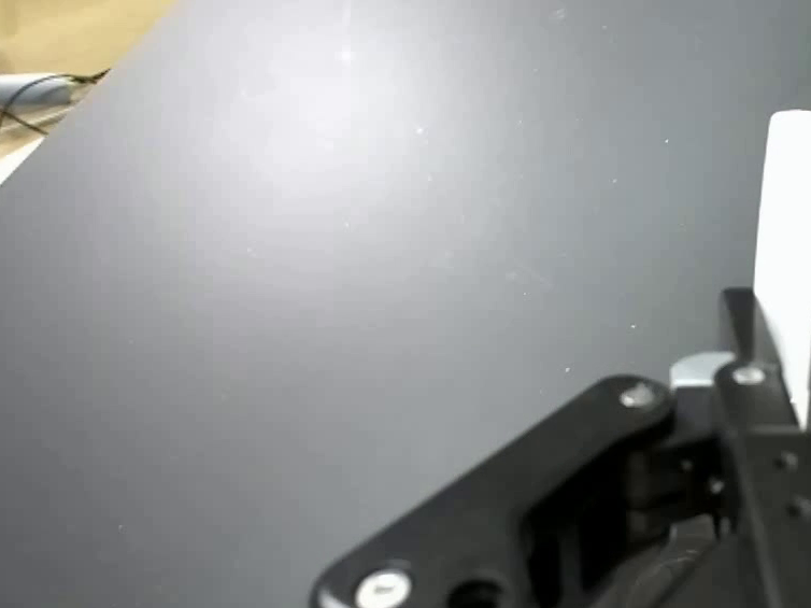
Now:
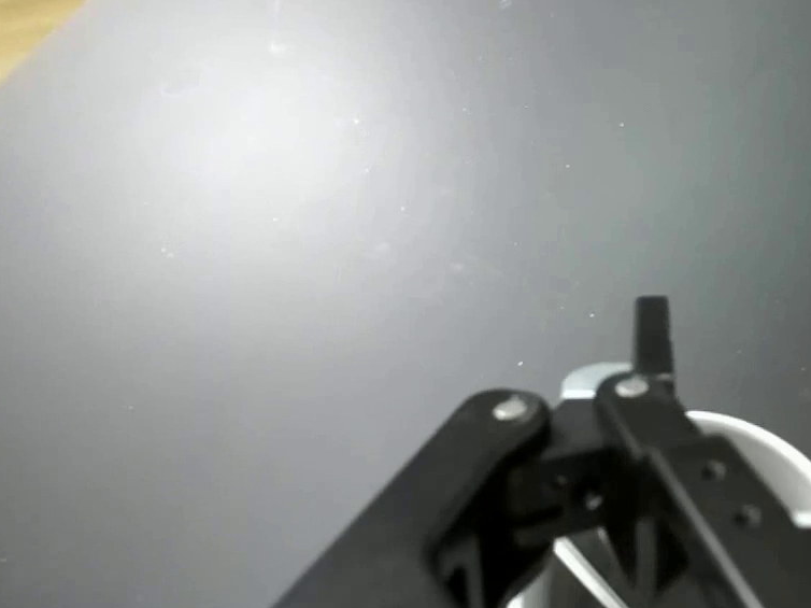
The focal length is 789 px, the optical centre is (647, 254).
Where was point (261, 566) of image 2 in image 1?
[338, 542]
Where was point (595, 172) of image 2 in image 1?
[640, 187]
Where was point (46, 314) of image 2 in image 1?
[149, 306]
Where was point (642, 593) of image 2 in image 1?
on the gripper
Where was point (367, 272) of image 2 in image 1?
[430, 277]
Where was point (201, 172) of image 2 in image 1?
[281, 176]
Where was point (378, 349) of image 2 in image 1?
[439, 350]
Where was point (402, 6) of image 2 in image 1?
[463, 16]
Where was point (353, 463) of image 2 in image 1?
[417, 453]
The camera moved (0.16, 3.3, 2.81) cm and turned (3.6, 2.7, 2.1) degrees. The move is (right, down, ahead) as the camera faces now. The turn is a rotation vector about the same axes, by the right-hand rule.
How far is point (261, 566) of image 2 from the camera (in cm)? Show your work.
Same point in image 1: (338, 542)
Lens distortion: small
With the camera's turn undone = (338, 542) rotated by (-3.6, -2.7, -2.1) degrees = (298, 619)
Parallax in y = 619 - 566 = 53 px
Pixels from centre = 619 - 254 = 365 px
Depth = (focal length * move down - pixels from centre * move ahead) / parallax = (789 * 3.3 - 365 * 2.81) / 53 = (2603.7 - 1025.65) / 53 = 1578.05 / 53 = 29.8 cm
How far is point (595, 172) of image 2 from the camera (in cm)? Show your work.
Same point in image 1: (640, 187)
Lens distortion: small
With the camera's turn undone = (640, 187) rotated by (-3.6, -2.7, -2.1) degrees = (601, 238)
Parallax in y = 238 - 172 = 66 px
Pixels from centre = 238 - 254 = -16 px
Depth = (focal length * move down - pixels from centre * move ahead) / parallax = (789 * 3.3 - (-16) * 2.81) / 66 = (2603.7 - (-44.96)) / 66 = 2648.66 / 66 = 40.1 cm
